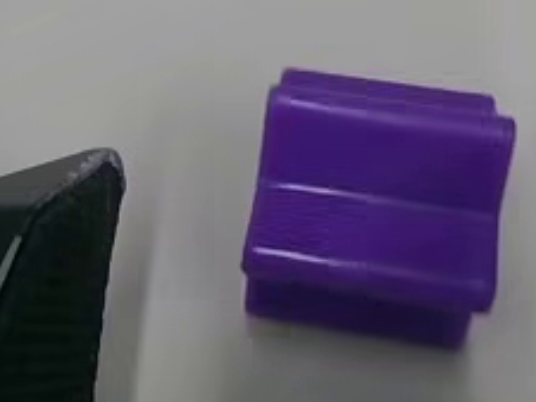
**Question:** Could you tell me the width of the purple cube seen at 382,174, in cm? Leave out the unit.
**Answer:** 3.0

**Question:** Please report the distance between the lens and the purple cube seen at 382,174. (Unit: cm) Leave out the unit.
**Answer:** 11.8

